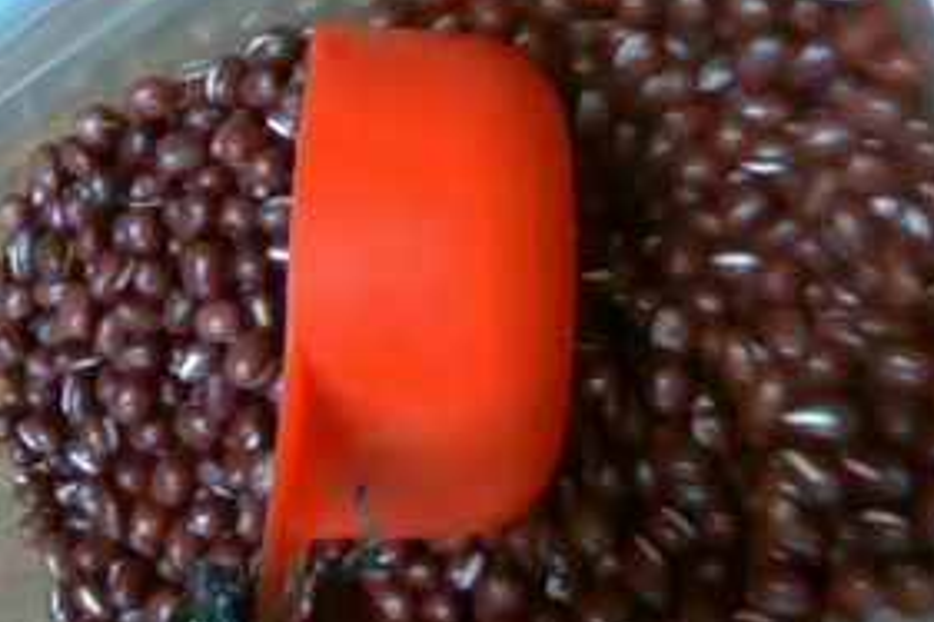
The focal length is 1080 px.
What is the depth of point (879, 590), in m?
0.113
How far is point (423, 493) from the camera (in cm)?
11.6
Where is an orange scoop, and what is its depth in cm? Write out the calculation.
Position in the image: (430, 281)
Endpoints: (409, 536), (453, 39)
Span in pixels = √((453 - 409)² + (536 - 39)²) = 499 px
True span ≈ 5.6 cm
Depth = focal length · true span / span in pixels = 1080 · 5.6 / 499 = 12.1 cm
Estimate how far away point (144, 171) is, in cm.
15.5
